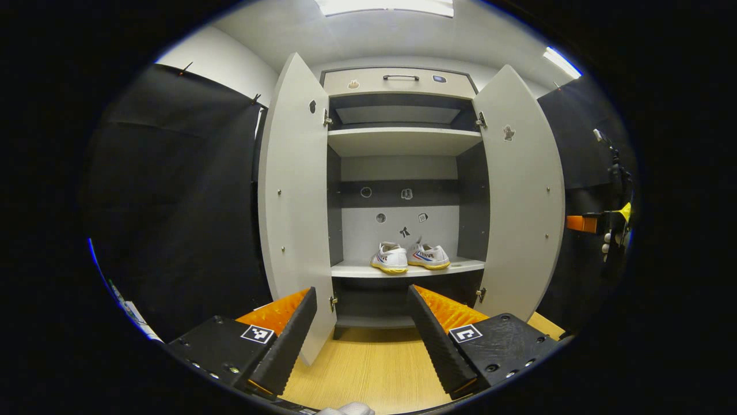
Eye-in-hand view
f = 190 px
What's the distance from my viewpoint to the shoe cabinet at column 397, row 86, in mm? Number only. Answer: 450
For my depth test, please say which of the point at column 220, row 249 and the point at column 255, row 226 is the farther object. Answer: point at column 255, row 226
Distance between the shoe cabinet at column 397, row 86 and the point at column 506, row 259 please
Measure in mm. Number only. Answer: 653
